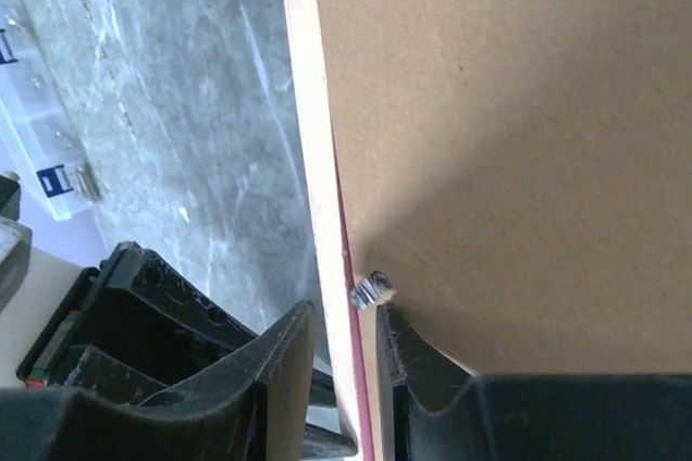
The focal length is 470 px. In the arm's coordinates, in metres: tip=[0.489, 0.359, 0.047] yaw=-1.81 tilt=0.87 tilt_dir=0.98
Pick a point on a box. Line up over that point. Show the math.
Box: pixel (14, 112)
Where the gripper would land: (365, 299)
Gap right in the picture ≈ -0.424 m
Gap up in the picture ≈ -0.033 m, after correcting for the viewing angle (in raw pixels, the point is above the landing spot)
Picture right, in the arm's axes = (cos(yaw), sin(yaw)) = (cos(-1.81), sin(-1.81)) = (-0.237, -0.972)
Picture up, in the arm's axes = (-sin(yaw), cos(yaw)) = (0.972, -0.237)
Move = gap right × picture right + gap up × picture up = -0.424 × (-0.237, -0.972) + (-0.033) × (0.972, -0.237) = (0.068, 0.420) m
New position = tip + move = (0.489, 0.359) + (0.068, 0.420) = (0.557, 0.779) m
Length of the move = √(0.068² + 0.420²) = 0.425 m
Lined up already (within 0.02 m)? 0.425 ≥ 0.02, so no
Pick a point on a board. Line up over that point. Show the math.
Board: pixel (569, 156)
Where the gripper would land: (365, 299)
Gap right in the picture ≈ 0.051 m
Gap up in the picture ≈ 0.065 m
Picture right, in the arm's axes = (cos(yaw), sin(yaw)) = (cos(-1.81), sin(-1.81)) = (-0.237, -0.972)
Picture up, in the arm's axes = (-sin(yaw), cos(yaw)) = (0.972, -0.237)
Move = gap right × picture right + gap up × picture up = 0.051 × (-0.237, -0.972) + 0.065 × (0.972, -0.237) = (0.051, -0.065) m
New position = tip + move = (0.489, 0.359) + (0.051, -0.065) = (0.540, 0.294) m
Length of the move = √(0.051² + (-0.065)²) = 0.083 m
Lined up already (within 0.02 m)? 0.083 ≥ 0.02, so no
